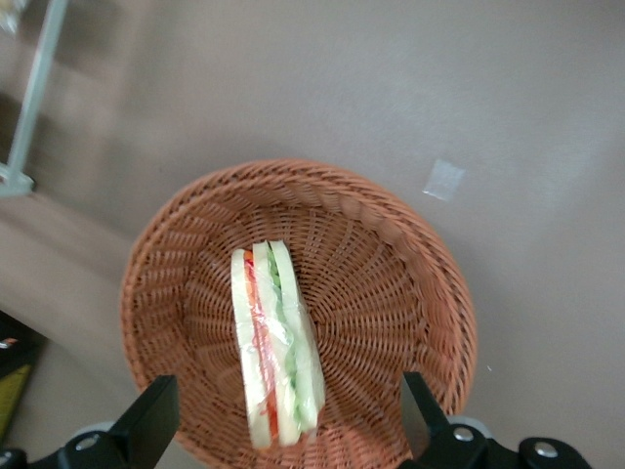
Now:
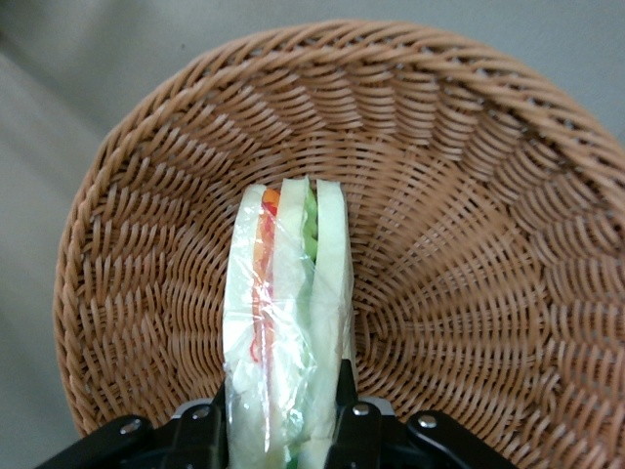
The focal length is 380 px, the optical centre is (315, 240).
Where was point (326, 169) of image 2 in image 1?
[266, 232]
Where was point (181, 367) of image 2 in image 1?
[206, 369]
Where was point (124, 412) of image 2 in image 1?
[179, 403]
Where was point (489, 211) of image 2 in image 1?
[365, 236]
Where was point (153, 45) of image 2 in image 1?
[140, 172]
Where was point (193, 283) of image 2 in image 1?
[202, 315]
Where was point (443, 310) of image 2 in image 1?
[355, 297]
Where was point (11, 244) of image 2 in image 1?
[73, 316]
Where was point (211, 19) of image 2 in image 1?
[174, 149]
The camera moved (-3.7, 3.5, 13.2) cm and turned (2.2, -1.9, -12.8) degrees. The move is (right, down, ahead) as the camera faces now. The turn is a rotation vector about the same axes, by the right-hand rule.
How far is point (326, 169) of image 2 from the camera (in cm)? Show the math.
Same point in image 1: (266, 232)
Lens distortion: small
Without the rotation = (266, 232) rotated by (-2.2, 1.9, 12.8) degrees = (280, 237)
Shift in y = 237 − 169 = 68 px
Pixels from centre = 237 − 240 = -3 px
Depth = (focal length × move down − pixels from centre × move ahead) / shift = (380 × 3.5 − (-3) × 13.2) / 68 = (1330 − (-39.6)) / 68 = 1369.6 / 68 = 20.1 cm
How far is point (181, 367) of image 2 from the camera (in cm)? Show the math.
Same point in image 1: (206, 369)
Lens distortion: small
Without the rotation = (206, 369) rotated by (-2.2, 1.9, 12.8) degrees = (191, 358)
Shift in x = 191 − 181 = 10 px
Pixels from centre = 191 − 315 = -124 px
Depth = (focal length × move right − pixels from centre × move ahead) / shift = (380 × (-3.7) − (-124) × 13.2) / 10 = (-1406 − (-1636.8)) / 10 = 230.8 / 10 = 23.1 cm
